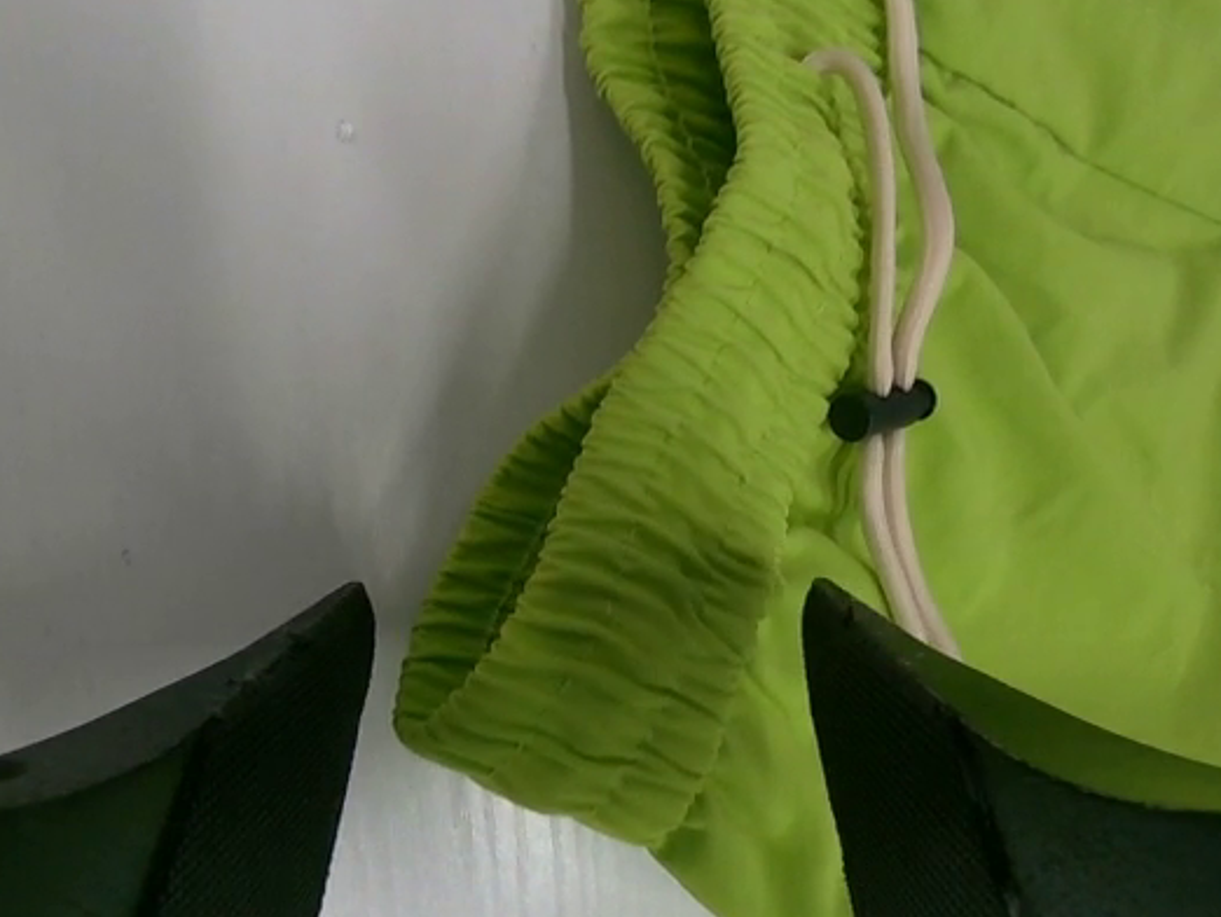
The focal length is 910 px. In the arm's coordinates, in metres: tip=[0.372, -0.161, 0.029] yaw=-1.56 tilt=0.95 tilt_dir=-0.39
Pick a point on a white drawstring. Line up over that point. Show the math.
White drawstring: at (885, 307)
Going straight down, the gripper lands at: (586, 595)
Error right in the image ≈ 0.052 m
Error up in the image ≈ 0.047 m
Image right, in the arm's axes = (cos(yaw), sin(yaw)) = (cos(-1.56), sin(-1.56)) = (0.011, -1.000)
Image up, in the arm's axes = (-sin(yaw), cos(yaw)) = (1.000, 0.011)
Move = error right · image right + error up · image up = 0.052 · (0.011, -1.000) + 0.047 · (1.000, 0.011) = (0.048, -0.051) m
Goal = tip + move = (0.372, -0.161) + (0.048, -0.051) = (0.420, -0.212) m
Length of the move = √(0.048² + (-0.051)²) = 0.070 m
Already lined up (within 0.02 m)? 0.070 ≥ 0.02, so no
